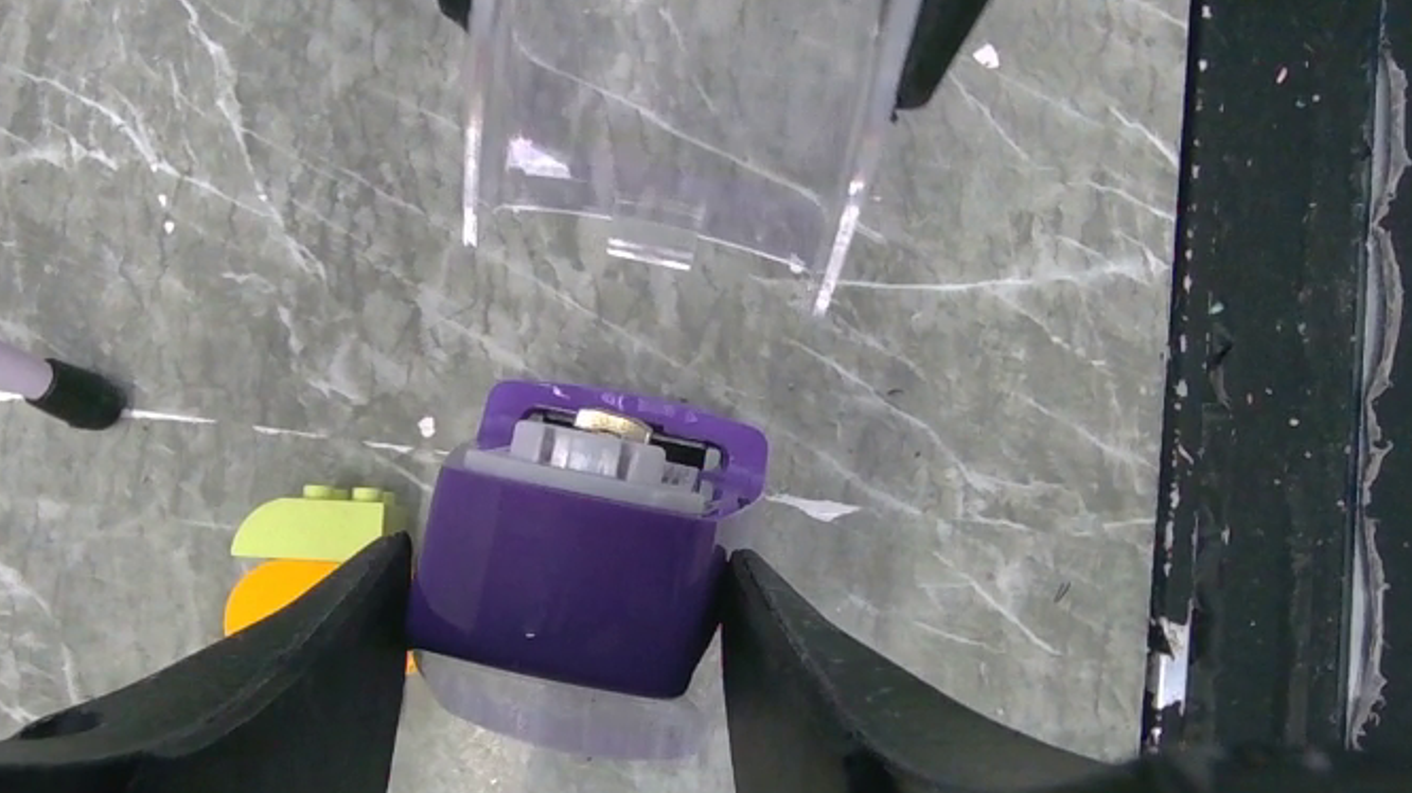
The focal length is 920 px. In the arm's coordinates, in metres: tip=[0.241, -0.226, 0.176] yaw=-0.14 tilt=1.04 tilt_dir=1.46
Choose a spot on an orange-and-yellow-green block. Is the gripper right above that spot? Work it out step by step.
Orange-and-yellow-green block: pixel (316, 526)
Going straight down, the gripper lands at: (573, 564)
Gap right in the image ≈ -0.091 m
Gap up in the image ≈ 0.015 m
Image right, in the arm's axes = (cos(yaw), sin(yaw)) = (cos(-0.14), sin(-0.14)) = (0.990, -0.140)
Image up, in the arm's axes = (-sin(yaw), cos(yaw)) = (0.140, 0.990)
Move = gap right * image right + gap up * image up = -0.091 * (0.990, -0.140) + 0.015 * (0.140, 0.990) = (-0.088, 0.028) m
Target = tip + move = (0.241, -0.226) + (-0.088, 0.028) = (0.153, -0.198) m
Distance to move = sqrt((-0.088)^2 + 0.028^2) = 0.092 m
Lined up (within 0.02 m)? 0.092 >= 0.02, so no
